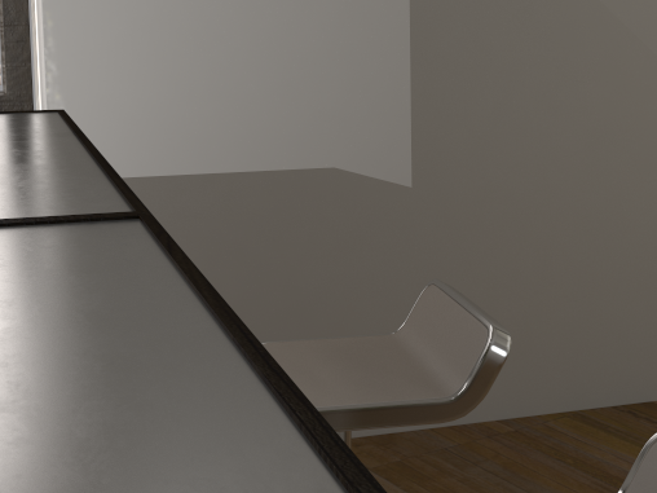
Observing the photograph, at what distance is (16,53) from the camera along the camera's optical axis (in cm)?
345

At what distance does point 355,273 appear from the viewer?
3.62 metres

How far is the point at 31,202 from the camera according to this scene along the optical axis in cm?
149

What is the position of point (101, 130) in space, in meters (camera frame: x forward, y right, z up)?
(3.31, -0.66, 0.34)

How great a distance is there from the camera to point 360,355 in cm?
213

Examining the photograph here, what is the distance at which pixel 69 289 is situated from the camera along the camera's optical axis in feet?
3.40

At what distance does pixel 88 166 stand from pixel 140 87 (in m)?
1.54

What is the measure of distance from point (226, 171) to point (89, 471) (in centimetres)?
283

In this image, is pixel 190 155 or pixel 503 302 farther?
pixel 503 302

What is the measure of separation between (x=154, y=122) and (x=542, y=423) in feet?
5.33

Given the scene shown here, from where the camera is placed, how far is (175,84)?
334 cm

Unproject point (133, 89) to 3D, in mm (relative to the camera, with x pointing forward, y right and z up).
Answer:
(3311, -564, 454)

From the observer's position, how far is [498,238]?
147 inches

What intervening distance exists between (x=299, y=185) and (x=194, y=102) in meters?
0.41

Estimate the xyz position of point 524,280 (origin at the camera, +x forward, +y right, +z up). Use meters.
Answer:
(3.80, 0.65, -0.11)

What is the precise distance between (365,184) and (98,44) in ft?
3.01

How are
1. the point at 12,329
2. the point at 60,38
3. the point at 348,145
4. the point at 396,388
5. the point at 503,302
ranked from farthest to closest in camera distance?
the point at 503,302
the point at 348,145
the point at 60,38
the point at 396,388
the point at 12,329

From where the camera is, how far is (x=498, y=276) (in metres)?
3.77

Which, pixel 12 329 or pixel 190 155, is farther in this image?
pixel 190 155

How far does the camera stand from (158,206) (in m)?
3.40

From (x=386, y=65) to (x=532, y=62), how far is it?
50cm

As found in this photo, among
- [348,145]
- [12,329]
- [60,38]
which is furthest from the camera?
[348,145]

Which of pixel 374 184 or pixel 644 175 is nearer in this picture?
pixel 374 184
